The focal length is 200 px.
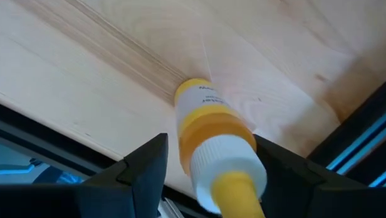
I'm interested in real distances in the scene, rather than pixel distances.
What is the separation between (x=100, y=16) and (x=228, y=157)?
0.124m

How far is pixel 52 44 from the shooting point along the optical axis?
0.443 ft

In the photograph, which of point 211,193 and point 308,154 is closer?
point 211,193

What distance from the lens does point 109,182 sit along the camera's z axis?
0.058m

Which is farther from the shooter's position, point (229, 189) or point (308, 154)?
point (308, 154)

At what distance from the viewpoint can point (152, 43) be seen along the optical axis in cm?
14.3

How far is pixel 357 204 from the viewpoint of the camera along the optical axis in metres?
0.045

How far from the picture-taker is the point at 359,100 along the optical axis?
183mm

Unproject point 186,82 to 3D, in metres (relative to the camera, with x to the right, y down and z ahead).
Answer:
(-0.005, -0.019, 0.151)

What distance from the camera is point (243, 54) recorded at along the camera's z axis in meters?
0.154

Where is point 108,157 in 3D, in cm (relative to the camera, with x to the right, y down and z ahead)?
(-7.3, 4.2, 17.6)

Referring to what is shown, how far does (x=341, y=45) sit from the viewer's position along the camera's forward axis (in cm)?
16.0

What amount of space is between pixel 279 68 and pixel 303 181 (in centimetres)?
11.8

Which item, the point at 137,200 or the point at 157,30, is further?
the point at 157,30

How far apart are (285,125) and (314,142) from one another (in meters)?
0.040

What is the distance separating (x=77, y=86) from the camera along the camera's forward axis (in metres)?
0.148

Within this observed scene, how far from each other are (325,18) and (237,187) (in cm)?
15.2

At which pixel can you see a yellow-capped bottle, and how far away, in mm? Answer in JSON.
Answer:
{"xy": [213, 144], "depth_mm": 75}
